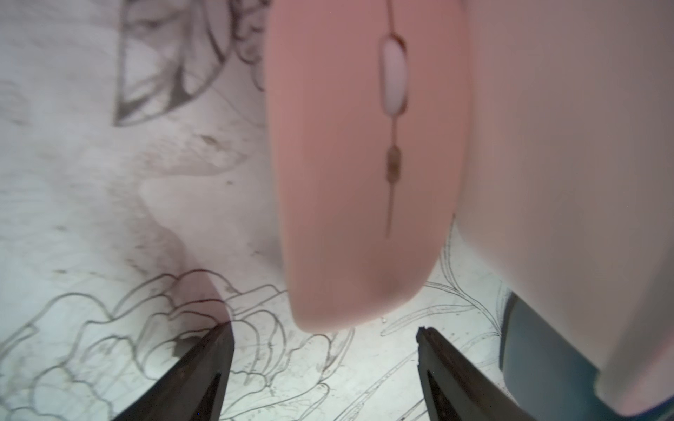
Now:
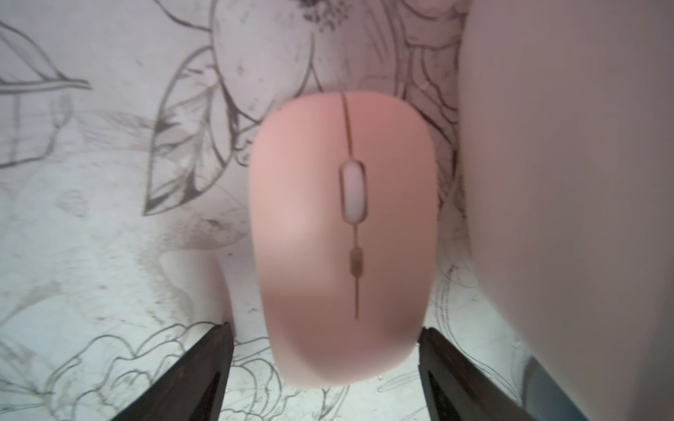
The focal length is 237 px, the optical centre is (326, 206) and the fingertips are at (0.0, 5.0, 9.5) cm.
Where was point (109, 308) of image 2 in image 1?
[72, 257]
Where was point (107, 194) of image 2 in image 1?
[60, 91]
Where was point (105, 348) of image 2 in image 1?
[71, 310]
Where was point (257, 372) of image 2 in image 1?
[259, 325]
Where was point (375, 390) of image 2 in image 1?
[378, 334]
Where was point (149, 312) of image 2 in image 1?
[127, 261]
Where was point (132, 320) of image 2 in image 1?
[105, 272]
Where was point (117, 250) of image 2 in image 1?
[80, 175]
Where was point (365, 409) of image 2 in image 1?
[368, 355]
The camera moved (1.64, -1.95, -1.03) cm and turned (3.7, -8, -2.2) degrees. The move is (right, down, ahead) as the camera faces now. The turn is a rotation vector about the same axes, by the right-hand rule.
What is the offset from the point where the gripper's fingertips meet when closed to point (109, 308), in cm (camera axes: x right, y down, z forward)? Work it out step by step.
Match in image 1: (72, 257)
Lens distortion: small
Corrected for the turn = (72, 257) rotated by (-3.7, 8, 2.2) degrees = (130, 258)
Parallax in y = 258 - 308 = -50 px
Pixels from centre = 258 - 206 = 52 px
Depth = (focal length · move down - pixels from centre · move ahead) / parallax = (237 · (-1.95) - 52 · (-1.03)) / (-50) = (-462.15 - (-53.56)) / (-50) = -408.59 / (-50) = 8.2 cm
Right of the camera ≈ -7.5 cm
Down from the camera ≈ 3.3 cm
Offset = (right, down, depth) - fingertips = (-7.5, 3.3, 8.2) - (0.0, 5.0, 9.5) = (-7.5, -1.7, -1.3) cm
Would closing now pinch that exact spot? no
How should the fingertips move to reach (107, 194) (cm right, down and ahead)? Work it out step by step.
Match in image 1: (60, 91)
Lens distortion: small
Corrected for the turn = (60, 91) rotated by (-3.7, 8, 2.2) degrees = (134, 114)
Parallax in y = 114 - 194 = -80 px
Pixels from centre = 114 - 206 = -92 px
Depth = (focal length · move down - pixels from centre · move ahead) / parallax = (237 · (-1.95) - (-92) · (-1.03)) / (-80) = (-462.15 - 94.76) / (-80) = -556.91 / (-80) = 7.0 cm
Right of the camera = (x - centre x) · depth / focal length = (107 - 326) · 7.0 / 237 = -6.5 cm
Down from the camera = (y - centre y) · depth / focal length = (194 - 206) · 7.0 / 237 = -0.4 cm
Offset = (right, down, depth) - fingertips = (-6.5, -0.4, 7.0) - (0.0, 5.0, 9.5) = (-6.5, -5.4, -2.5) cm
Would closing now pinch that exact spot? no
